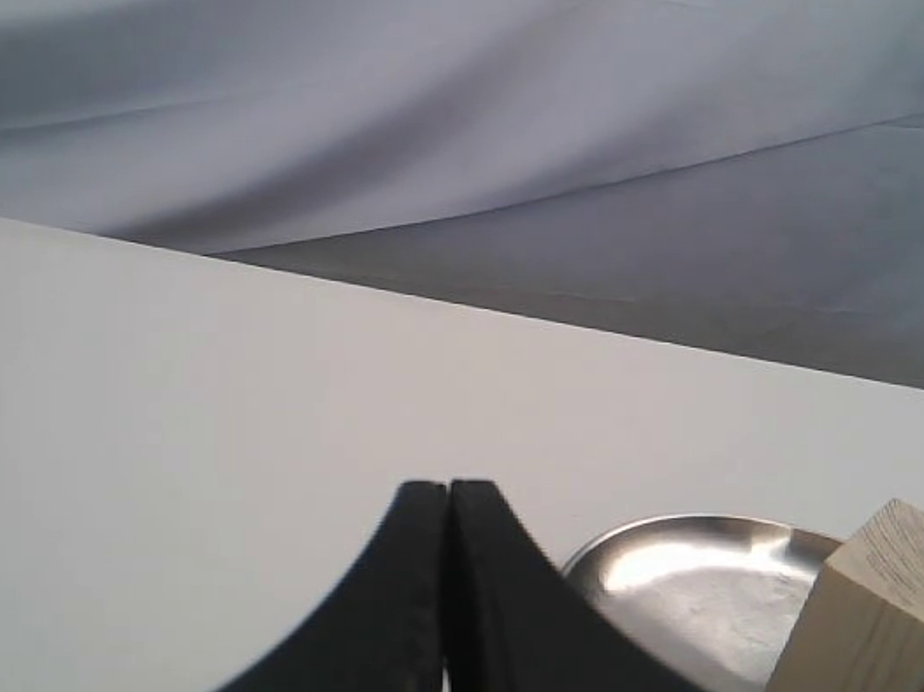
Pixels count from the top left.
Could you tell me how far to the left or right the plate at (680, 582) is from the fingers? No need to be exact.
It's 11 cm right.
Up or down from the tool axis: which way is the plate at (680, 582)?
Move down.
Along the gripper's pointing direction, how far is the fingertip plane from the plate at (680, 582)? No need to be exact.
Approximately 24 cm.
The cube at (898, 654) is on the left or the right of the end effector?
Hmm, right.
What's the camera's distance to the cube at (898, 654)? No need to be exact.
Maybe 30 cm.
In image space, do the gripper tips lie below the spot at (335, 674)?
No.
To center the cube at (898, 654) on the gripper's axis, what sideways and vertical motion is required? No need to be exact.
Move 16 cm right and 13 cm down.
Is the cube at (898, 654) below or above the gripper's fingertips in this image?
The cube at (898, 654) appears below the gripper's fingertips in the image.
